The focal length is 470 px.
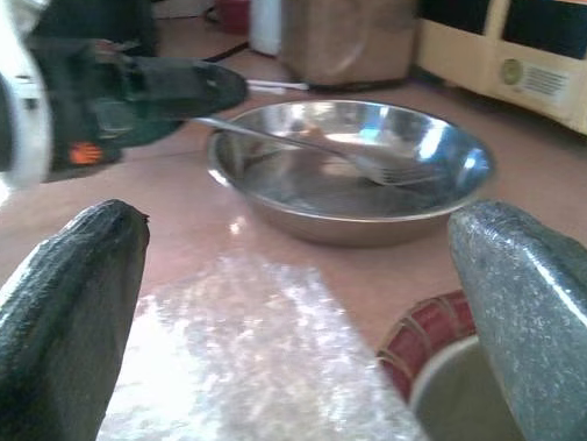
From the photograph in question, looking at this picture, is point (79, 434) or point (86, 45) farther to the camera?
point (86, 45)

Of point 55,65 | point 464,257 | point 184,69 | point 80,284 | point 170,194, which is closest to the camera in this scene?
point 80,284

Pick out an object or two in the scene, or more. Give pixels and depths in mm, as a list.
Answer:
- metal fork (374,164): 318 mm

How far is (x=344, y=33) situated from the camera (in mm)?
414

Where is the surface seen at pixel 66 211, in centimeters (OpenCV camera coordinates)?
(-13.6, -0.6, 27.4)

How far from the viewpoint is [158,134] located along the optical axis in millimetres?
247

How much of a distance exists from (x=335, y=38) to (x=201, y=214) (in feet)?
0.772

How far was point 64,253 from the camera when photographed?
0.071m

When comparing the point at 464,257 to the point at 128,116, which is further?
the point at 128,116

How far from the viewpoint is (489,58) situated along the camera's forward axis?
14.66 inches

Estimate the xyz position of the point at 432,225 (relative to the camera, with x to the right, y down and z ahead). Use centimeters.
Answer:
(6.9, 0.2, 23.3)

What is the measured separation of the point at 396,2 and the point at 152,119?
281mm

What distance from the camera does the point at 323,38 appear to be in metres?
0.417

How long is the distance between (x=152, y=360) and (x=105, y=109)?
124mm

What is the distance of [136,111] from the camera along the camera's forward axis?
226mm

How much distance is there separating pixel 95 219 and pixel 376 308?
0.151 meters

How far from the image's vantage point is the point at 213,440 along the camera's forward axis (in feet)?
0.427

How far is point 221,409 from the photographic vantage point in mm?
140
